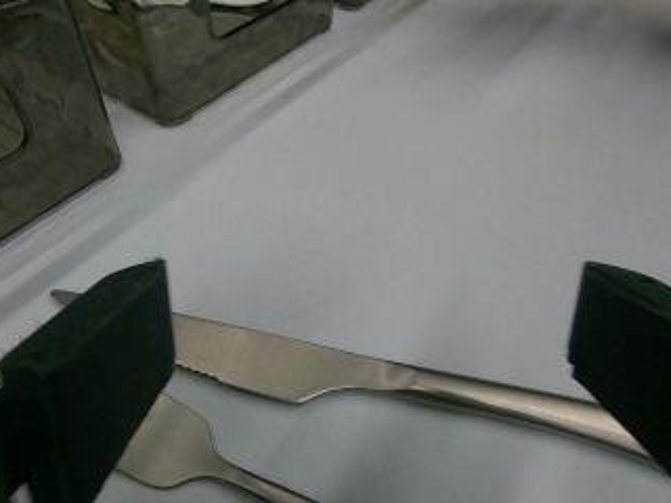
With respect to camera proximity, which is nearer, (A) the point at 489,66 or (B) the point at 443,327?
(B) the point at 443,327

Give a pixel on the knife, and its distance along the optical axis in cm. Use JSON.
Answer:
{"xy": [307, 372], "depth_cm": 15.0}

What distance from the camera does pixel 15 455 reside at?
5.6 centimetres

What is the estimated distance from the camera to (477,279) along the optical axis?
0.597 ft

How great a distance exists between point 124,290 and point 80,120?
0.136m

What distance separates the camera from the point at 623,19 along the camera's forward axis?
348 millimetres

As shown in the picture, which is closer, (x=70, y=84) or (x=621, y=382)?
(x=621, y=382)

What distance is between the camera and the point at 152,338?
0.078m

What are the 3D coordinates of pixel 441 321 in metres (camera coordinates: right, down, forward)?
(0.039, 0.026, 0.169)

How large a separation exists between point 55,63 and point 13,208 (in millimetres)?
57

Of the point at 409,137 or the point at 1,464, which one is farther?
the point at 409,137

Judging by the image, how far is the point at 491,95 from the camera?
269mm

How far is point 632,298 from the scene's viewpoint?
7.8 cm

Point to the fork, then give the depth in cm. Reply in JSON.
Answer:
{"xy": [166, 445], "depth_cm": 13.2}

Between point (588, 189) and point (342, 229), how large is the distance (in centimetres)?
12.5

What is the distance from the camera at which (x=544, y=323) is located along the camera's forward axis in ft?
0.561

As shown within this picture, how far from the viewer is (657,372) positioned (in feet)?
0.242

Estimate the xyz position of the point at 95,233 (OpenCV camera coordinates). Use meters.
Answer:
(-0.097, -0.007, 0.183)

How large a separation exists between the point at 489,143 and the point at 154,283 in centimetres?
20.7
